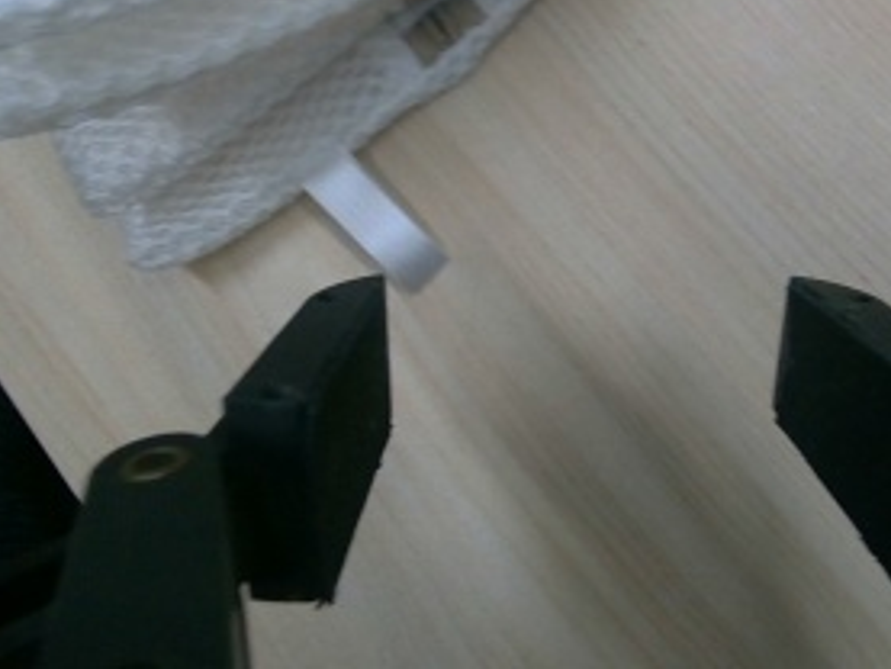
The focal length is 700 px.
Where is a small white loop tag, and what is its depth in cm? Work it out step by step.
Pixel: (361, 207)
Endpoints: (324, 167), (429, 276)
Size in the image = √((429 - 324)² + (276 - 167)²) = 151 px
Actual size ≈ 3.2 cm
Distance from the camera = focal length × actual size / size in the image = 700 × 3.2 / 151 = 14.8 cm
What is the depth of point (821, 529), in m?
0.129
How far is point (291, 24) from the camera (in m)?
0.118
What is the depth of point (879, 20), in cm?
13.7
